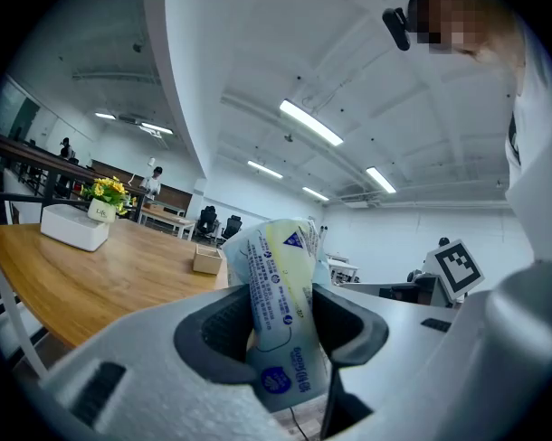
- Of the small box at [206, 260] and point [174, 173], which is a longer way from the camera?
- It would be point [174, 173].
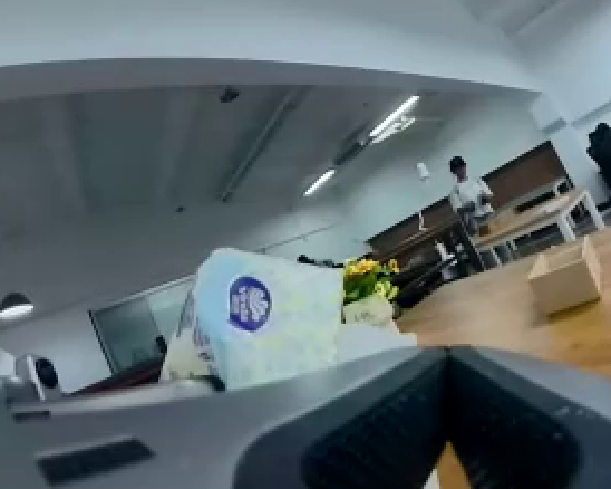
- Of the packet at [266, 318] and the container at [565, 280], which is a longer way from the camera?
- It would be the container.
